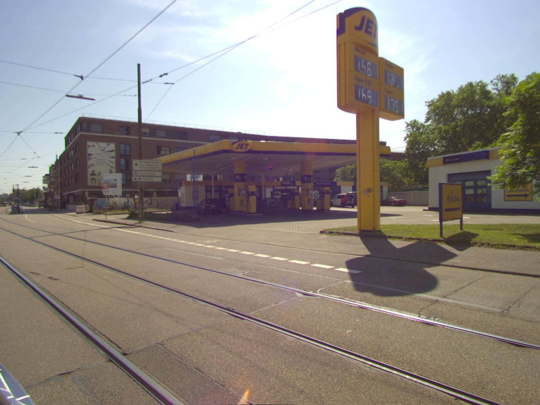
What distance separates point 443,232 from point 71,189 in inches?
3206

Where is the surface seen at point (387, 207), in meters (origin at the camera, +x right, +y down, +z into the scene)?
(17.69, 0.66, 51.23)

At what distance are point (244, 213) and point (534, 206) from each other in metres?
21.0

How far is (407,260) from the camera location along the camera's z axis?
27.3 feet

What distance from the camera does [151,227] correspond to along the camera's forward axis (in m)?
21.7

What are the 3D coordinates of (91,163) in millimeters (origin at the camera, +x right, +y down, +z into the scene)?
(-34364, -7271, 64100)

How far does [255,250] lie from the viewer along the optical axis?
10430 millimetres

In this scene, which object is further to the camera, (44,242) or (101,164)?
(101,164)

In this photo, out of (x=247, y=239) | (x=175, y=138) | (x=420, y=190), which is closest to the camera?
(x=247, y=239)

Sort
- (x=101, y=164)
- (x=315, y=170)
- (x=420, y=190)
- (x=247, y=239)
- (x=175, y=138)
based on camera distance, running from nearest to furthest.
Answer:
(x=247, y=239)
(x=315, y=170)
(x=420, y=190)
(x=101, y=164)
(x=175, y=138)

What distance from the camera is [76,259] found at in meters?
9.07

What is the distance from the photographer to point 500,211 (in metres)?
23.9

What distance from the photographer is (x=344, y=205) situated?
44256 mm

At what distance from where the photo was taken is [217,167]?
33015mm

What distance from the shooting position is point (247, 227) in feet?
63.6

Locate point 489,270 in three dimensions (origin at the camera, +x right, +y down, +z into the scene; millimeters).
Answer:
(4554, 1366, 7102)

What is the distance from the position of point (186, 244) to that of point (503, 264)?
9.52m

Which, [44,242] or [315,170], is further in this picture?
[315,170]

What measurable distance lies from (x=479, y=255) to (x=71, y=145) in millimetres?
82147

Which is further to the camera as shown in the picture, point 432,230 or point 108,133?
point 108,133

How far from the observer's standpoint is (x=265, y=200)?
45.8 meters

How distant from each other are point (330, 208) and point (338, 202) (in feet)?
53.8

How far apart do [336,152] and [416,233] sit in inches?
637
